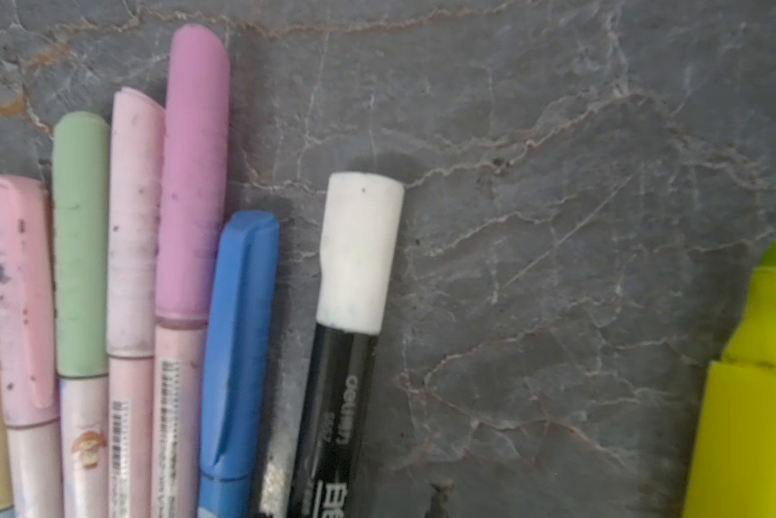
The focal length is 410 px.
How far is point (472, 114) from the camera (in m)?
0.10
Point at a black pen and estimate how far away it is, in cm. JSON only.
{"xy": [327, 457], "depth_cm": 9.1}
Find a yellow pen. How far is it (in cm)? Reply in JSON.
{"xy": [739, 489], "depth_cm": 8.2}
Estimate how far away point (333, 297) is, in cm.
8.9
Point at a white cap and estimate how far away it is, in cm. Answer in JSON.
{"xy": [359, 251], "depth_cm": 8.9}
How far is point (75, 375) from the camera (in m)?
0.10
